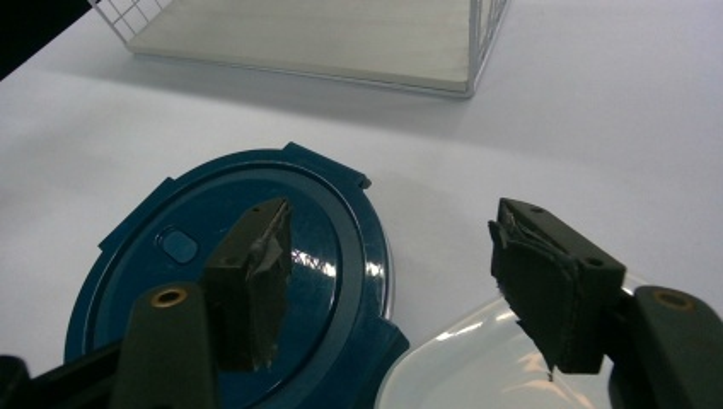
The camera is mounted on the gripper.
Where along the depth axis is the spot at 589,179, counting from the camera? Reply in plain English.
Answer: 22 centimeters, roughly.
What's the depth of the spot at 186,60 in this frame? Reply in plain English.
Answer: About 39 centimeters from the camera.
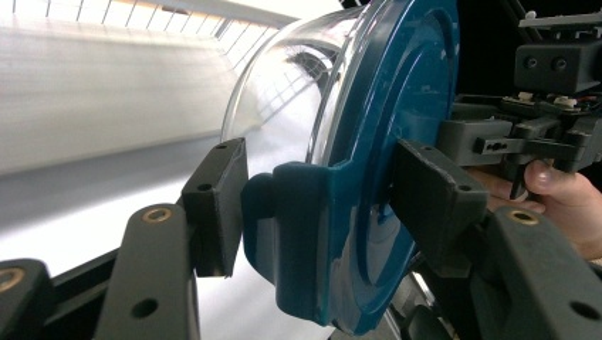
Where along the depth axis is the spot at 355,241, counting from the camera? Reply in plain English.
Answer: 11 centimeters, roughly.
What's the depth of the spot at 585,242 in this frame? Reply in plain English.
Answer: About 24 centimeters from the camera.
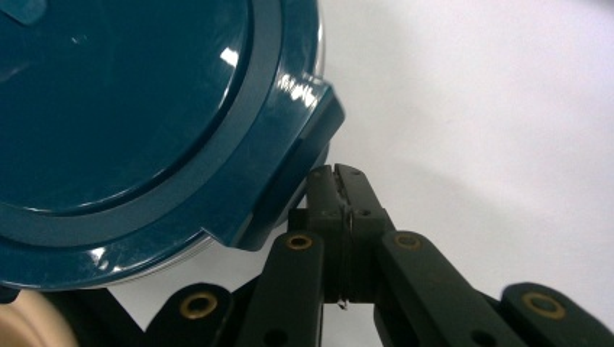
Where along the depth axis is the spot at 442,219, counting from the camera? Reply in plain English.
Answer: 14 centimeters, roughly.
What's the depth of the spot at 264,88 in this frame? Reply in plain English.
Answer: About 8 centimeters from the camera.
